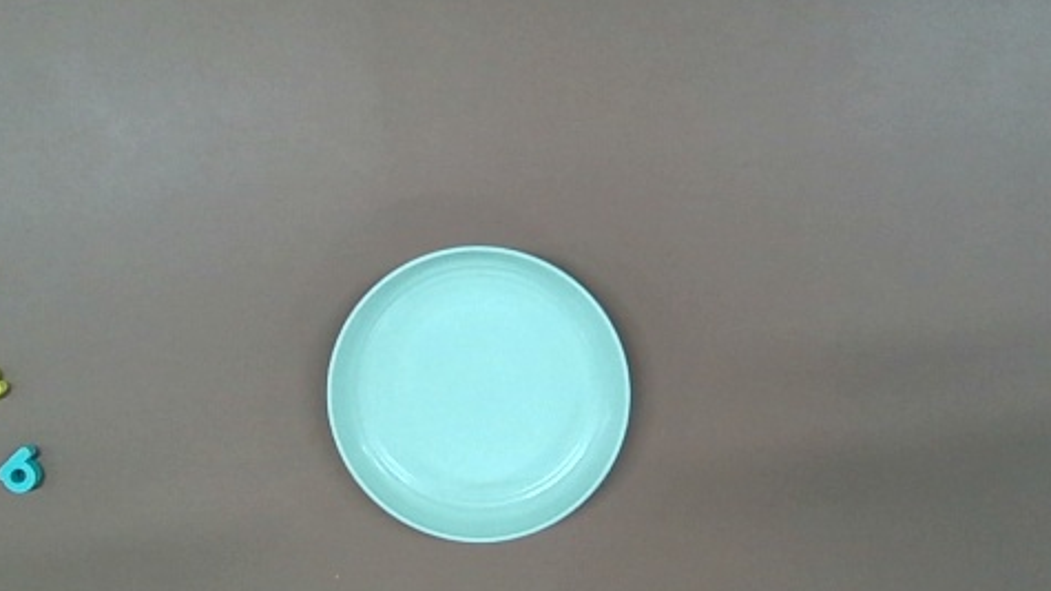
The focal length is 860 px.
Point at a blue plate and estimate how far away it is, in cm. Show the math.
Pixel: (476, 375)
Edge pixels: (328, 394), (629, 394)
Apparent size = 629 − 328 = 301 px
True size ≈ 19.8 cm
Depth = focal length × true size ÷ apparent size = 860 × 19.8 ÷ 301 = 56.6 cm
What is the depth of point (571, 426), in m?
0.582
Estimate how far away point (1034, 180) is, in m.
0.556
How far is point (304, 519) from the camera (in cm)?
60.6
